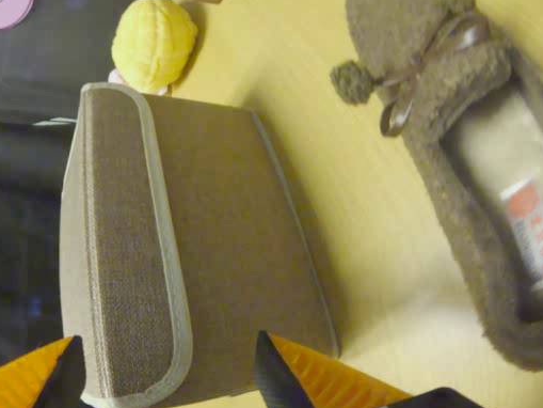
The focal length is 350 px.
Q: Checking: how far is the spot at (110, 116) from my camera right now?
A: about 23.0 centimetres
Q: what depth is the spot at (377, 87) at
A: about 14.4 centimetres
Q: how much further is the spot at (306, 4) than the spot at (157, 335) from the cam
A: about 12.9 centimetres
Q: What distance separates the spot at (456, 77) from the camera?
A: about 10.1 centimetres
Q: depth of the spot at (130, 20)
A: about 42.9 centimetres
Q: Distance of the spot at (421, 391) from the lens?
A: about 18.9 centimetres
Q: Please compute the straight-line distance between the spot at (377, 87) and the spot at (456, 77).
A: about 4.7 centimetres
